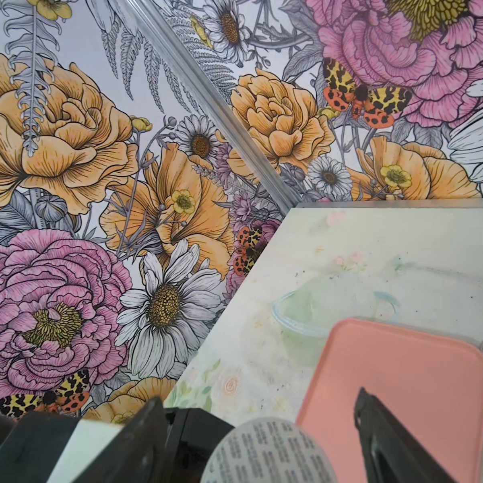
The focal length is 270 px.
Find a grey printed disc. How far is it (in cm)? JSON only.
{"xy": [268, 452], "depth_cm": 9.8}
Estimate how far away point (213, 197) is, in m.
0.732
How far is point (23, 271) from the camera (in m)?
0.529
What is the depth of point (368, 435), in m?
0.082
